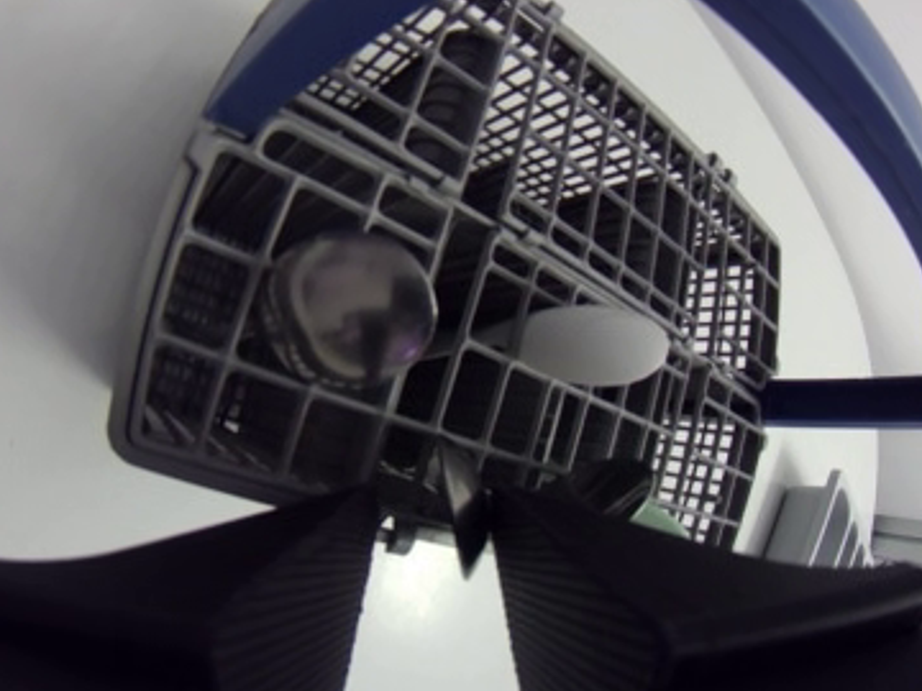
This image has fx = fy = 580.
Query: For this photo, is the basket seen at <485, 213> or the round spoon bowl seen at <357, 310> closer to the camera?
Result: Comparing the basket seen at <485, 213> with the round spoon bowl seen at <357, 310>, the nearer to the camera is the round spoon bowl.
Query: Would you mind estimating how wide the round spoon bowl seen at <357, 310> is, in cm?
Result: The breadth of the round spoon bowl seen at <357, 310> is about 3.1 cm.
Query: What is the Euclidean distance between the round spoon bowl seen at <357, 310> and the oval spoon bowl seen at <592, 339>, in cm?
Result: A string stretched from the round spoon bowl seen at <357, 310> to the oval spoon bowl seen at <592, 339> would measure 5.4 cm.
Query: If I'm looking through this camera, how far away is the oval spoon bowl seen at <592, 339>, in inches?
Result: The oval spoon bowl seen at <592, 339> has a depth from the camera of 4.9 in.
